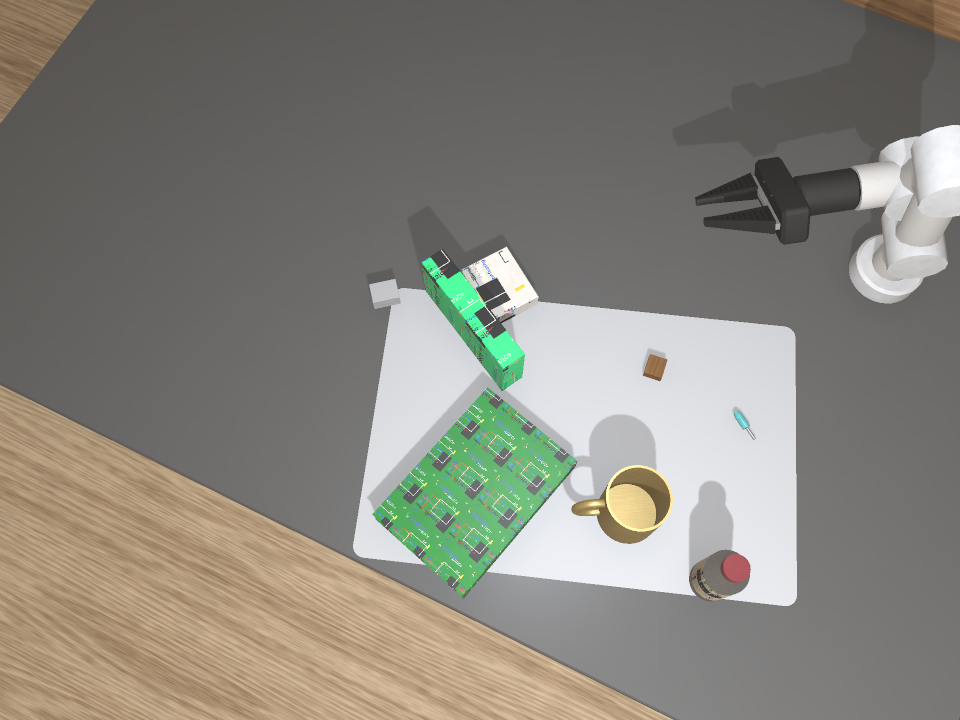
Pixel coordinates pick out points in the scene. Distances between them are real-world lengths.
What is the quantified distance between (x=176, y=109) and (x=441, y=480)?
0.705m

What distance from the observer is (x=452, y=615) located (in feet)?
5.878

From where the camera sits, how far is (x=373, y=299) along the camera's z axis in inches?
47.90

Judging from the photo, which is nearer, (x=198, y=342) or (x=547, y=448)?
(x=547, y=448)

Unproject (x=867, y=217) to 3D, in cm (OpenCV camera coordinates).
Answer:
(55.2, -20.3, 127.9)

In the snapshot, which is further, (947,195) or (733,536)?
(733,536)

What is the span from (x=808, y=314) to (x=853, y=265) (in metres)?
0.092

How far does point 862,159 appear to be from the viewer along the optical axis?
4.303 feet

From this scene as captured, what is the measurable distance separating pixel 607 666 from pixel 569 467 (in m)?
0.241

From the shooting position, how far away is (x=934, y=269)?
1.145 m

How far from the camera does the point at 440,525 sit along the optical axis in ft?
3.614

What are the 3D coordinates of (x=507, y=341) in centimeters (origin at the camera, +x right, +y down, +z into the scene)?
(3.4, -2.3, 112.0)

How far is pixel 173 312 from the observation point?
123.7cm

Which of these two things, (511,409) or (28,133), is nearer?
(511,409)

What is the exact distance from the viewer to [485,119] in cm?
133.9

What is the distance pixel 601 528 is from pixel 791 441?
0.276 m

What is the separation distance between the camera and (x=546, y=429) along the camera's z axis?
1.176m
